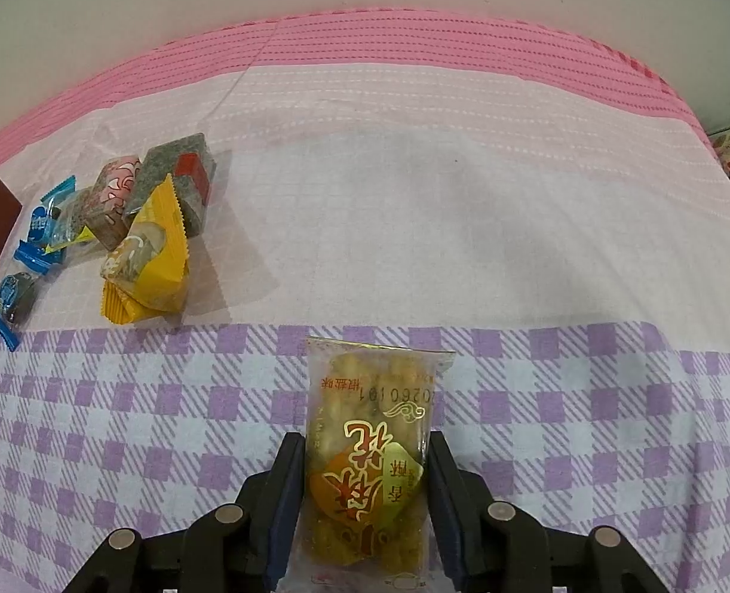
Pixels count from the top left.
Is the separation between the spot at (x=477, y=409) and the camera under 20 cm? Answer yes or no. Yes
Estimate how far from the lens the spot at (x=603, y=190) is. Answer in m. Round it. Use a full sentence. The estimated depth of the spot at (x=603, y=190) from the camera is 0.18 m.
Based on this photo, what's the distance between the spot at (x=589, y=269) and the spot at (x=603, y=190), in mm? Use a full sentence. Taking depth into account, the spot at (x=589, y=269) and the spot at (x=603, y=190) are 72 mm apart.
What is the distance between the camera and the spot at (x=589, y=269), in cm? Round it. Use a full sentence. Seen from the camera, the spot at (x=589, y=269) lies at a depth of 15 cm.
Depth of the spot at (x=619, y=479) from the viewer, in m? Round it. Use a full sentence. The spot at (x=619, y=479) is at a depth of 0.10 m.
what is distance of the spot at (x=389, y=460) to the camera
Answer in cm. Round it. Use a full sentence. The estimated depth of the spot at (x=389, y=460) from the camera is 10 cm.
